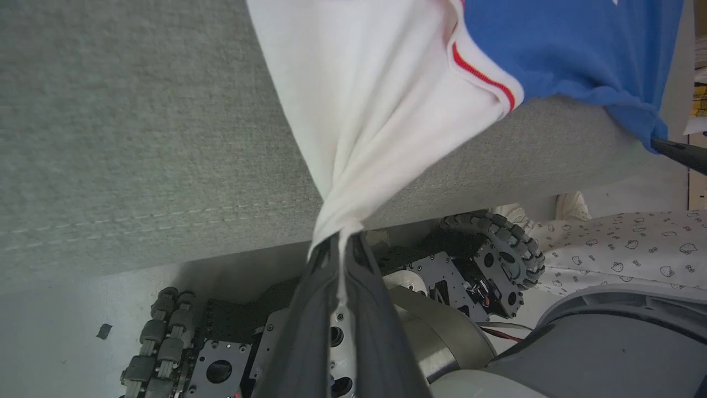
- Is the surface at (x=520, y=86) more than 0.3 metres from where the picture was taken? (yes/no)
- no
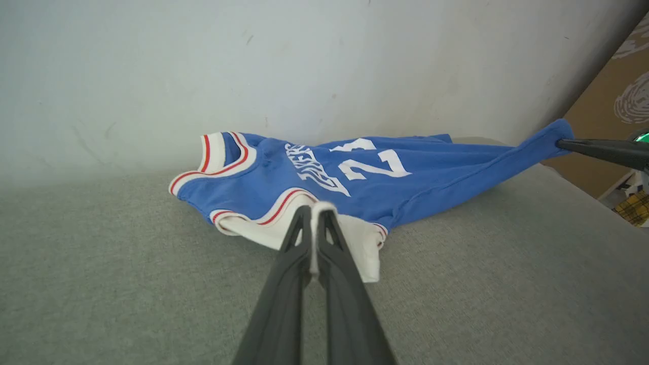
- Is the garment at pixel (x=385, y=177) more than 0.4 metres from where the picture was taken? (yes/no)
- no
